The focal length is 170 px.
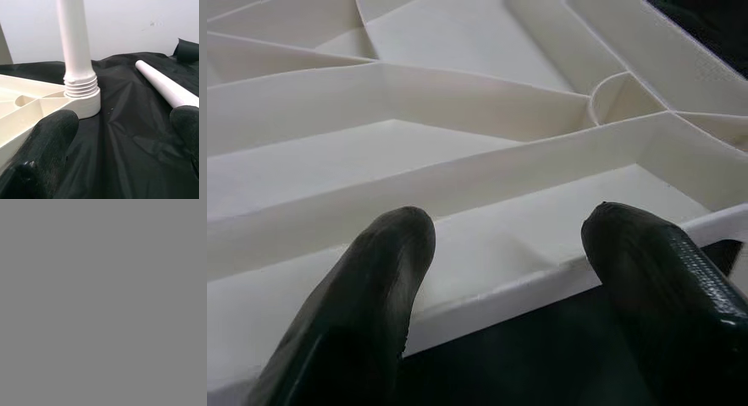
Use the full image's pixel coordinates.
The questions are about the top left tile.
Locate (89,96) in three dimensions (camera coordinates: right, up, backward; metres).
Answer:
(-0.014, 0.004, -0.239)

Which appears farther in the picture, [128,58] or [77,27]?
[128,58]

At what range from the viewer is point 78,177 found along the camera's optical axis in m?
0.138

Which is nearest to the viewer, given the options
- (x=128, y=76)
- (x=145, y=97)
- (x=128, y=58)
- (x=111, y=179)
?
(x=111, y=179)

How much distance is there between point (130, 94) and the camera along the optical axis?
26.1 centimetres

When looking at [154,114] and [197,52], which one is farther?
[197,52]

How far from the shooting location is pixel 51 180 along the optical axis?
68mm

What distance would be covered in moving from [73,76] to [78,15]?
0.249 ft

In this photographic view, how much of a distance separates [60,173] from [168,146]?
113 millimetres

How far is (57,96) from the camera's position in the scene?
0.257 metres

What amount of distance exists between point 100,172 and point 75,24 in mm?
172

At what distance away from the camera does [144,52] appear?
49.1cm

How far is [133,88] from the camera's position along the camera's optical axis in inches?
10.94

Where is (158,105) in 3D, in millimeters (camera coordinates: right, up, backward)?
(82, -8, -229)

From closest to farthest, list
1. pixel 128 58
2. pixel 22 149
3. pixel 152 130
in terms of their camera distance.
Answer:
1. pixel 22 149
2. pixel 152 130
3. pixel 128 58

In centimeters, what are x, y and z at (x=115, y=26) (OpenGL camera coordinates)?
(4.9, 22.4, -50.6)

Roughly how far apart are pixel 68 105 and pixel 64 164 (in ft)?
0.492

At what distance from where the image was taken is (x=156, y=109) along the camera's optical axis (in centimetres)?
21.8

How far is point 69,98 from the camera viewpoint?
0.235 meters

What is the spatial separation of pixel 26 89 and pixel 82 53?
0.126m

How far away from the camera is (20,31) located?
533mm

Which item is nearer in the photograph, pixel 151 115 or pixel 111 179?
pixel 111 179

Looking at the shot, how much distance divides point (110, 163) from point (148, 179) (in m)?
0.035
